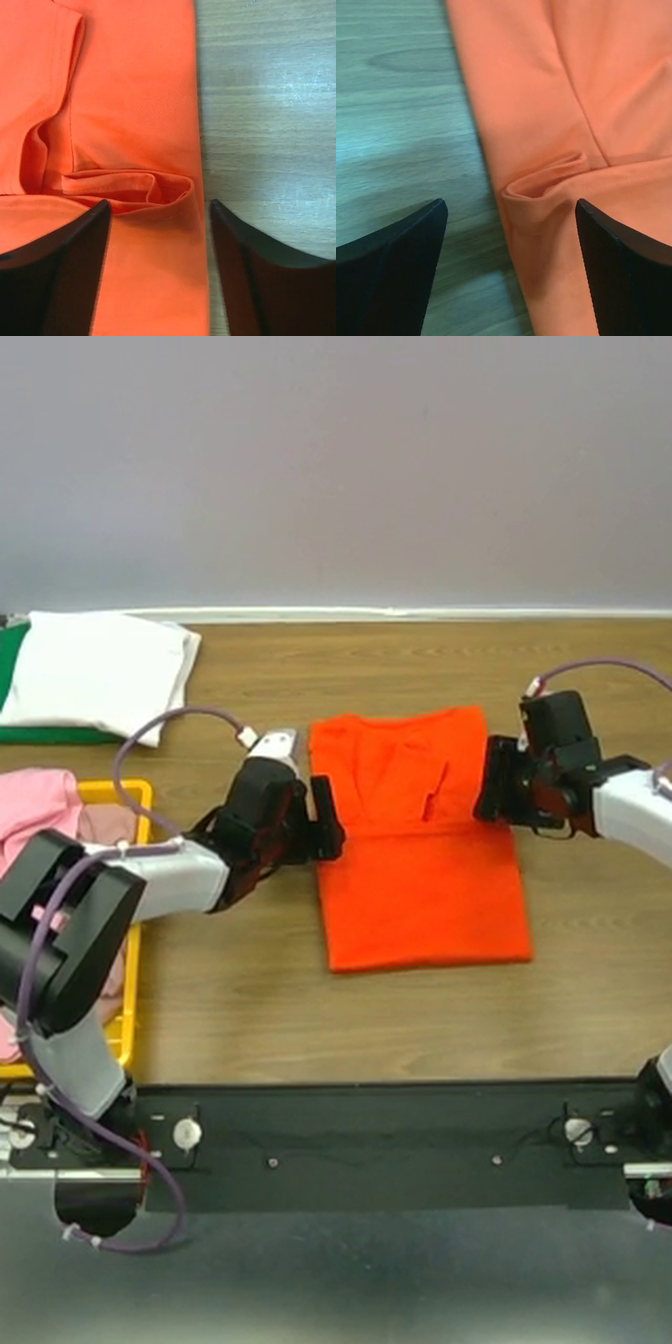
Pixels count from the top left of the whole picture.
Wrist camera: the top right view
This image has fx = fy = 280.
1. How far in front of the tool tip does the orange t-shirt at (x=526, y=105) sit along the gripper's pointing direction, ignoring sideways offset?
2.1 inches
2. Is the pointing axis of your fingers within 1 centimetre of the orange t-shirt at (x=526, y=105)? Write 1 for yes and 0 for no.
0
